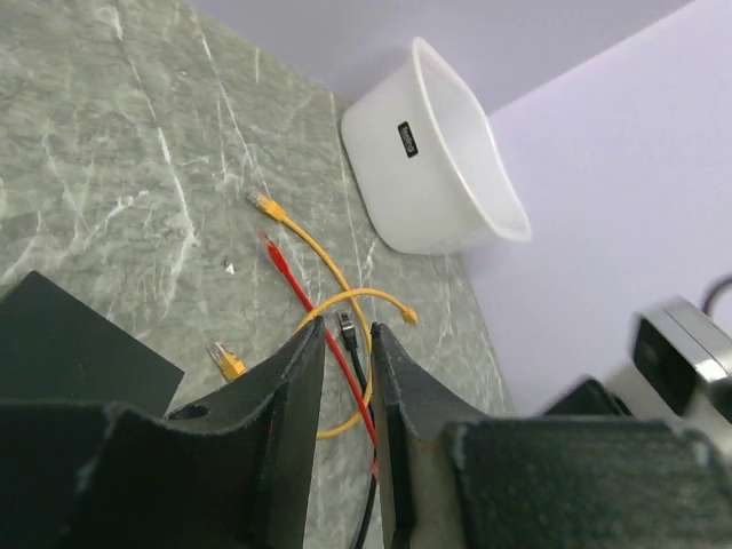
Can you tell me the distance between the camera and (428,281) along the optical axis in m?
0.70

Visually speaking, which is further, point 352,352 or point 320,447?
point 352,352

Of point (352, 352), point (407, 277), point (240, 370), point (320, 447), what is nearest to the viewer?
point (240, 370)

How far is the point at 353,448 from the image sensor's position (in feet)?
1.37

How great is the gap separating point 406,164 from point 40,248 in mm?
406

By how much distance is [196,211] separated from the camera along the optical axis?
362mm

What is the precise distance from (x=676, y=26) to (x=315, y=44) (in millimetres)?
608

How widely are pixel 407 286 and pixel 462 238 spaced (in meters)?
0.10

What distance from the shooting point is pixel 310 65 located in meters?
0.60

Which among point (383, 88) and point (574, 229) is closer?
point (383, 88)

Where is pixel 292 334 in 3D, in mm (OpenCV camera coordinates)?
(-65, 51, 403)

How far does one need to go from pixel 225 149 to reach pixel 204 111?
39 mm

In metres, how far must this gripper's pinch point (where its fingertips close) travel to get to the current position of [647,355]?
0.15

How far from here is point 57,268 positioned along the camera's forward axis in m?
0.26

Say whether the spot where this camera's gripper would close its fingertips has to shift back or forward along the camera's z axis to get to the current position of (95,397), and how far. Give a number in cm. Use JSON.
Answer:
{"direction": "forward", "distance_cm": 7.8}

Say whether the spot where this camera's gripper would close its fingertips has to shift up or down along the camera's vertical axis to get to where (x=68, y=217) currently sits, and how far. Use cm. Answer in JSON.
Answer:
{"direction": "up", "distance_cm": 5.5}

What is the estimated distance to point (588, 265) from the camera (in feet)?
2.61

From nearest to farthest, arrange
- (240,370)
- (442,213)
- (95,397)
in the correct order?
(95,397) < (240,370) < (442,213)

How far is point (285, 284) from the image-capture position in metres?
0.42

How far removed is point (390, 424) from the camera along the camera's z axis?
68mm

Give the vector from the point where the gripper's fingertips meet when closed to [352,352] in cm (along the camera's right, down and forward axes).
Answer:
(-0.6, 6.0, 31.4)

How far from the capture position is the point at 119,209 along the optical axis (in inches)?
12.04

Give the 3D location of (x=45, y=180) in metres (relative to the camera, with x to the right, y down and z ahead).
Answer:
(-0.195, -0.060, 0.271)

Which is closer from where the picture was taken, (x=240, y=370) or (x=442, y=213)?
(x=240, y=370)

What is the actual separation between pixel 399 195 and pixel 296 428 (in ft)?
1.70

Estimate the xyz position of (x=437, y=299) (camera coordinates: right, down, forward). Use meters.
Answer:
(0.115, 0.034, 0.706)

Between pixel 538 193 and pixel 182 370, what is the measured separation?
0.74 m
